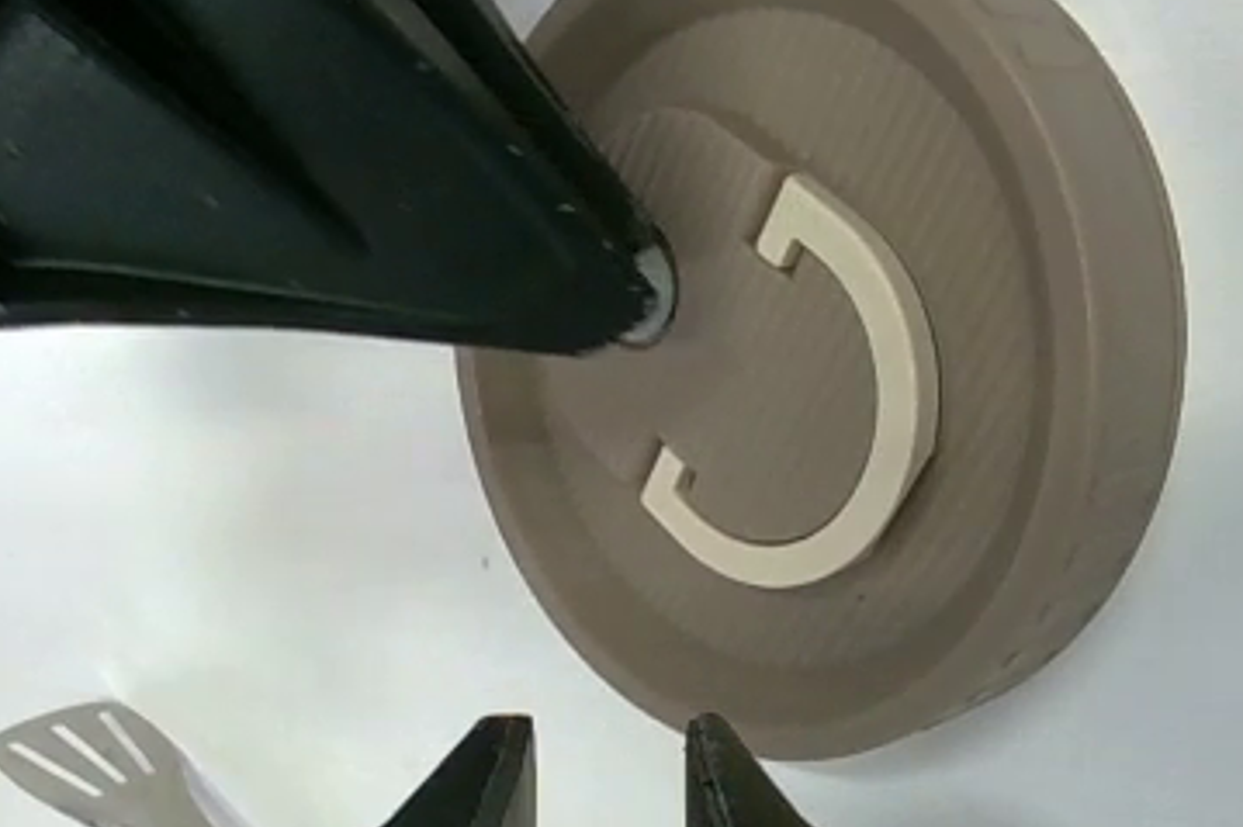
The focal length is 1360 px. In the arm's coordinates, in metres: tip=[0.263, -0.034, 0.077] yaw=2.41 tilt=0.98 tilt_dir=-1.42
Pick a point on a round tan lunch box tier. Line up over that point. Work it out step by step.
Round tan lunch box tier: pixel (753, 46)
Where the gripper would land: (881, 655)
Offset right in the picture ≈ -0.026 m
Offset up in the picture ≈ 0.076 m
Picture right, in the arm's axes = (cos(yaw), sin(yaw)) = (cos(2.41), sin(2.41)) = (-0.744, 0.668)
Picture up, in the arm's axes = (-sin(yaw), cos(yaw)) = (-0.668, -0.744)
Move = offset right × picture right + offset up × picture up = -0.026 × (-0.744, 0.668) + 0.076 × (-0.668, -0.744) = (-0.031, -0.074) m
Goal = tip + move = (0.263, -0.034) + (-0.031, -0.074) = (0.232, -0.108) m
Length of the move = √((-0.031)² + (-0.074)²) = 0.080 m
Lined up before moving (within 0.02 m)? 0.080 ≥ 0.02, so no
